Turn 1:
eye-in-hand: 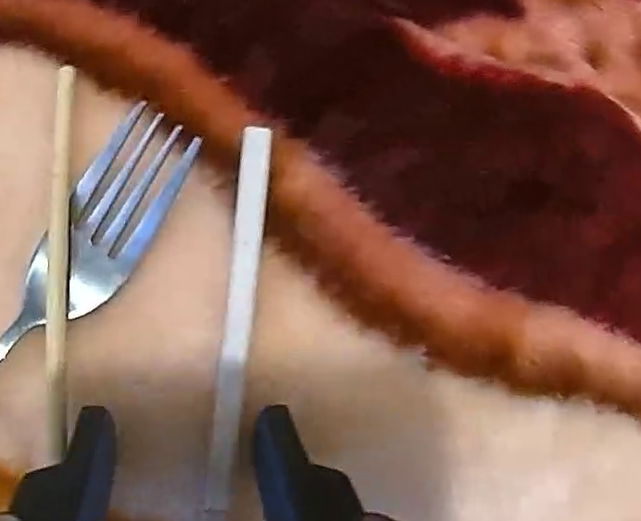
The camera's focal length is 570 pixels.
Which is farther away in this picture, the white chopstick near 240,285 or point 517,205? Point 517,205
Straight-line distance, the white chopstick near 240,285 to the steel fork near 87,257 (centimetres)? Approx. 3.7 centimeters
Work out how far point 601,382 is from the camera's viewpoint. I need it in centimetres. Approx. 14.3 centimeters
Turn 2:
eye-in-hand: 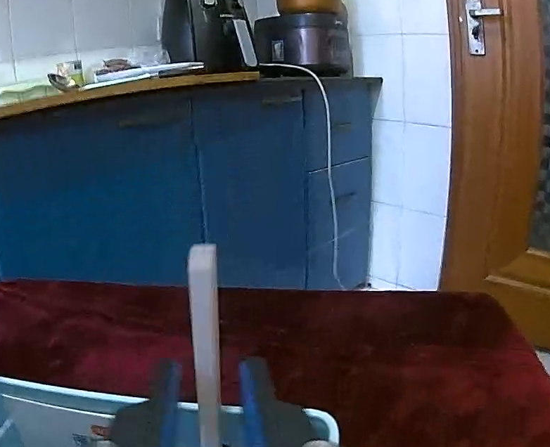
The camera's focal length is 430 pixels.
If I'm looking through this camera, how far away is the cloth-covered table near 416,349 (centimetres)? Approx. 31.9 centimeters
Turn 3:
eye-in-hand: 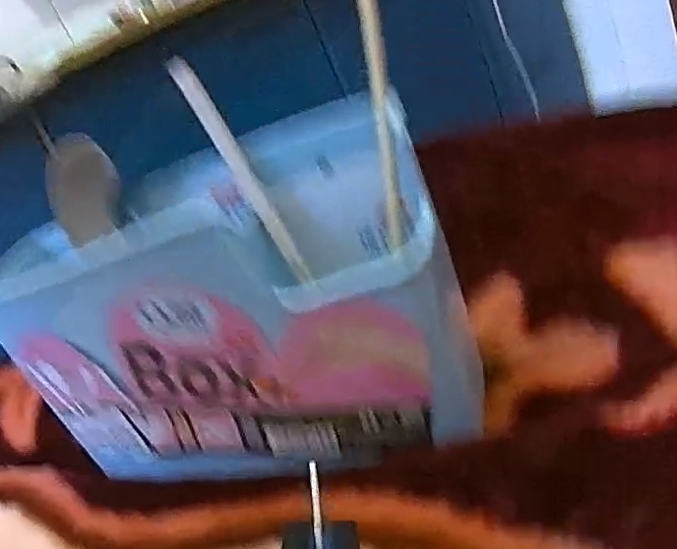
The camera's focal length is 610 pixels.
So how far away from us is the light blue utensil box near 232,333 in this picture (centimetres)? Approx. 19.5 centimeters
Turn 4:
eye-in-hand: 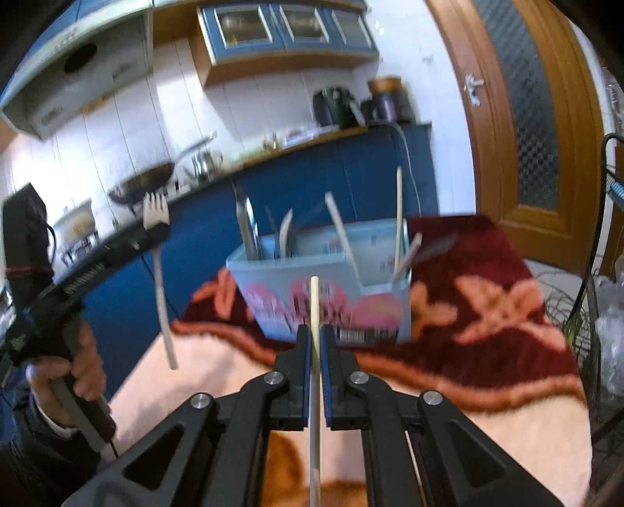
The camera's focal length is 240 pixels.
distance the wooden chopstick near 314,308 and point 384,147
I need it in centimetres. Approx. 116.6 centimeters
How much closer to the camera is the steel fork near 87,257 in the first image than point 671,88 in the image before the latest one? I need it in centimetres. 116.5 centimeters
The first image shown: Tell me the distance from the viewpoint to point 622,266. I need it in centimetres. Approx. 15.1 centimeters
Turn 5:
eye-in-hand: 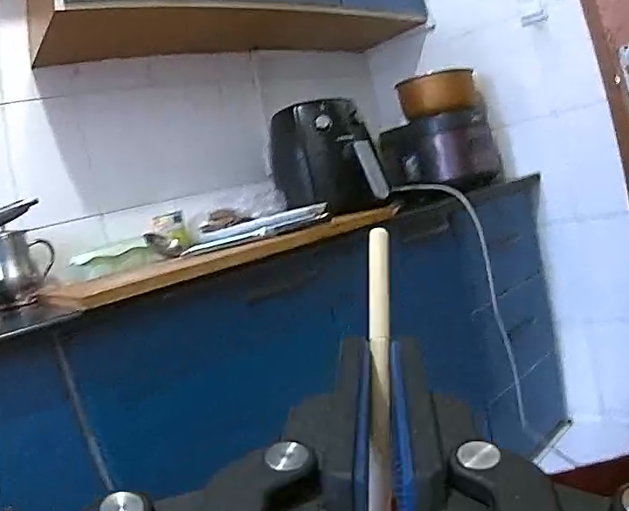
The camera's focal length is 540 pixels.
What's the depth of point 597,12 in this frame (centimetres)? Approx. 105.2 centimeters
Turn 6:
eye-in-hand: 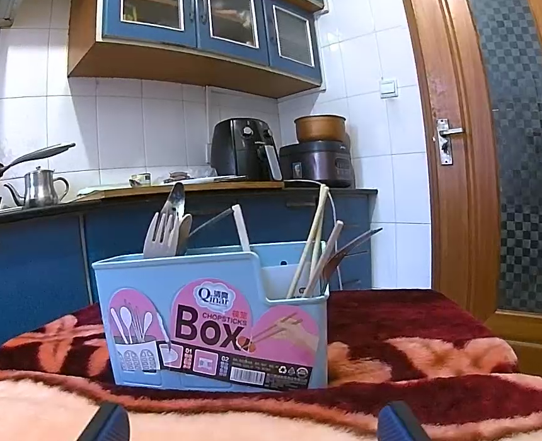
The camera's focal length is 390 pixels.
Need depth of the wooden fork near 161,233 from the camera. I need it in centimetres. Approx. 29.5 centimeters
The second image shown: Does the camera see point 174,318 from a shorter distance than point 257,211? Yes
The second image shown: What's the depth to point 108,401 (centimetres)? Approx. 13.0 centimeters
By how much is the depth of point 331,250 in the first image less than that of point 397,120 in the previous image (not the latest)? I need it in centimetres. 158.8 centimeters
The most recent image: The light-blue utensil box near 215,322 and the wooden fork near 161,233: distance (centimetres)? Approx. 8.2 centimeters
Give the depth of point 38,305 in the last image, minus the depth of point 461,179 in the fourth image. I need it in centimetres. -48.7 centimeters
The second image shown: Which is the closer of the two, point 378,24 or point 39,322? Point 39,322
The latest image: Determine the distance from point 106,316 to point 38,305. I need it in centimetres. Approx. 56.9 centimeters
